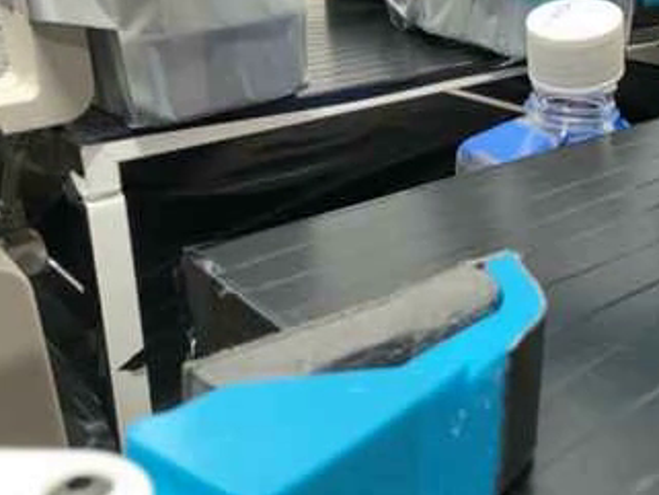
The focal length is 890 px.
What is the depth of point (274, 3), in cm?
36.6
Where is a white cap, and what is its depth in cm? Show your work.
Position in the image: (573, 33)
Endpoints: (526, 46), (625, 46)
Size in the image = 625 - 526 = 99 px
True size ≈ 4.0 cm
Distance from the camera = focal length · true size / size in the image = 890 · 4.0 / 99 = 36.0 cm
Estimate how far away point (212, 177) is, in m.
0.39
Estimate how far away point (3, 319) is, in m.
0.32
